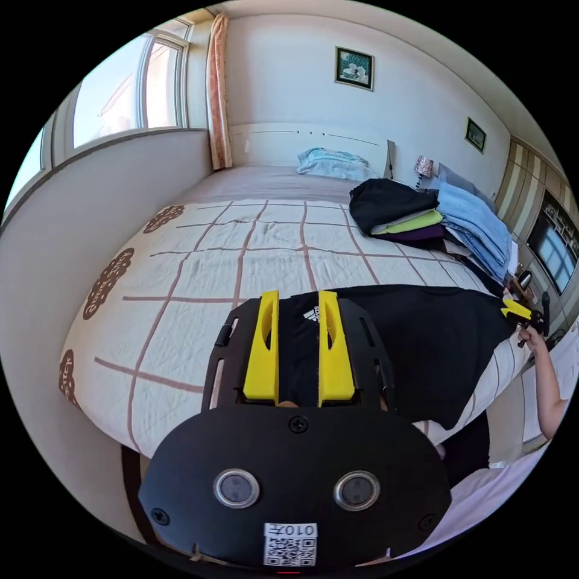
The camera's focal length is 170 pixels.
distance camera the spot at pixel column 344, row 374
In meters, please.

about 0.068 m

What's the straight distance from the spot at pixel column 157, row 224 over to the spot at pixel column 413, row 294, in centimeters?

about 118.8 cm

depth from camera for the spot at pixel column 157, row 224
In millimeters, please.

about 717 mm

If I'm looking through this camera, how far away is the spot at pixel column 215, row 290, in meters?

about 0.433 m

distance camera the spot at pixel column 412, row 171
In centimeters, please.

about 172.3 cm

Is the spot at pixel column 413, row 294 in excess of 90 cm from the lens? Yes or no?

no

